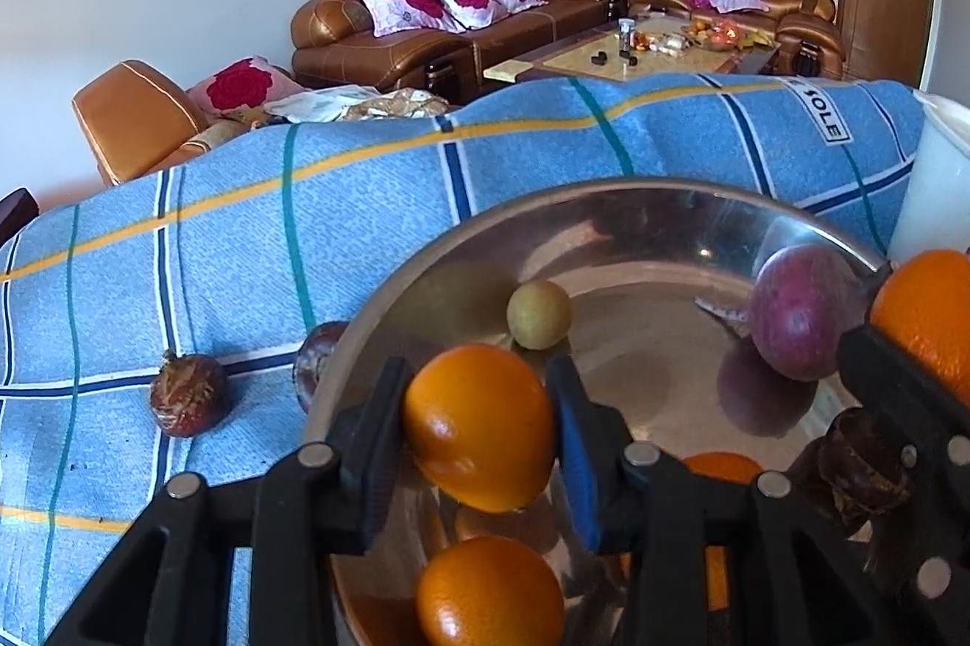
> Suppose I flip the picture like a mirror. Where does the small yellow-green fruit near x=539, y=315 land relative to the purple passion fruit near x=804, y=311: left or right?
right
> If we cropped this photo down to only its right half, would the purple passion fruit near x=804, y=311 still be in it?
yes
